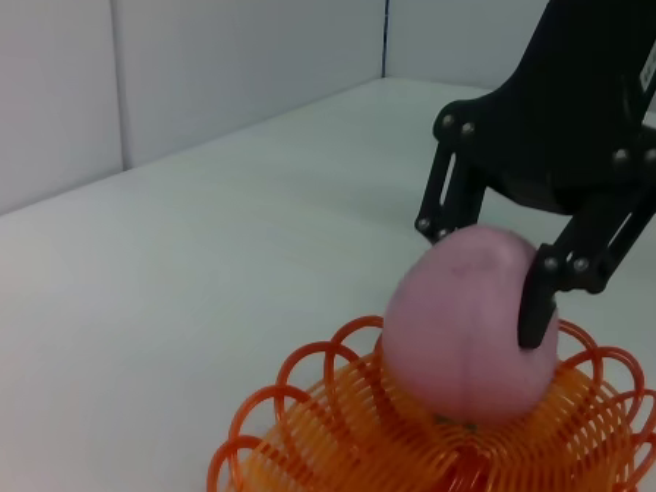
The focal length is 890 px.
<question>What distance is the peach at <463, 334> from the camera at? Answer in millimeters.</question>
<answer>260 millimeters</answer>
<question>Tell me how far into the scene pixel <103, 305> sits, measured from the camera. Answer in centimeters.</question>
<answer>42.5 centimeters</answer>
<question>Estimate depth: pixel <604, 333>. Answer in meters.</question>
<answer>0.404 meters</answer>
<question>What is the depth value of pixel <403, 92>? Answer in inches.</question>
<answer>31.5 inches</answer>
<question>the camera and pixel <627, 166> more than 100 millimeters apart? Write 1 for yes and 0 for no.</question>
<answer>1</answer>
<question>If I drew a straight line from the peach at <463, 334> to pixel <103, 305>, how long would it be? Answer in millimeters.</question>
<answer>220 millimeters</answer>
